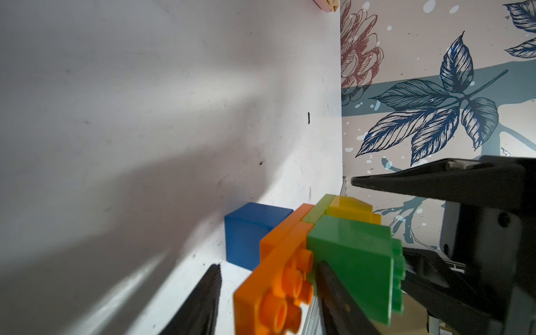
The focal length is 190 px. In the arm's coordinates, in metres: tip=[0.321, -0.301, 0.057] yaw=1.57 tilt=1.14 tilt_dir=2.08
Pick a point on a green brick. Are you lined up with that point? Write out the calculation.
Green brick: pixel (358, 248)
Spot straight below the gripper: (267, 270)
Error right in the picture ≈ 0.008 m
Error up in the picture ≈ 0.016 m
Picture right, in the arm's axes = (cos(yaw), sin(yaw)) = (cos(1.57), sin(1.57)) = (0.001, 1.000)
Picture up, in the arm's axes = (-sin(yaw), cos(yaw)) = (-1.000, 0.001)
Move = error right × picture right + error up × picture up = 0.008 × (0.001, 1.000) + 0.016 × (-1.000, 0.001) = (-0.016, 0.008) m
New position = tip + move = (0.321, -0.301) + (-0.016, 0.008) = (0.305, -0.293) m
Length of the move = √((-0.016)² + 0.008²) = 0.018 m
Lined up (within 0.02 m)? 0.018 < 0.02, so yes
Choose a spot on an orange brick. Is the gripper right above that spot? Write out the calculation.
Orange brick: pixel (276, 235)
Spot straight below the gripper: (267, 270)
Error right in the picture ≈ 0.004 m
Error up in the picture ≈ 0.016 m
Picture right, in the arm's axes = (cos(yaw), sin(yaw)) = (cos(1.57), sin(1.57)) = (0.001, 1.000)
Picture up, in the arm's axes = (-sin(yaw), cos(yaw)) = (-1.000, 0.001)
Move = error right × picture right + error up × picture up = 0.004 × (0.001, 1.000) + 0.016 × (-1.000, 0.001) = (-0.016, 0.004) m
New position = tip + move = (0.321, -0.301) + (-0.016, 0.004) = (0.305, -0.297) m
Length of the move = √((-0.016)² + 0.004²) = 0.016 m
Lined up (within 0.02 m)? 0.016 < 0.02, so yes
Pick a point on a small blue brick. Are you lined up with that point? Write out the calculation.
Small blue brick: pixel (250, 222)
Spot straight below the gripper: (267, 270)
Error right in the picture ≈ 0.017 m (as if seen from straight overhead; perspective puts the point's pixel left of the landing spot)
Error up in the picture ≈ 0.015 m
Picture right, in the arm's axes = (cos(yaw), sin(yaw)) = (cos(1.57), sin(1.57)) = (0.001, 1.000)
Picture up, in the arm's axes = (-sin(yaw), cos(yaw)) = (-1.000, 0.001)
Move = error right × picture right + error up × picture up = 0.017 × (0.001, 1.000) + 0.015 × (-1.000, 0.001) = (-0.015, 0.017) m
New position = tip + move = (0.321, -0.301) + (-0.015, 0.017) = (0.306, -0.284) m
Length of the move = √((-0.015)² + 0.017²) = 0.023 m
Lined up (within 0.02 m)? 0.023 ≥ 0.02, so no
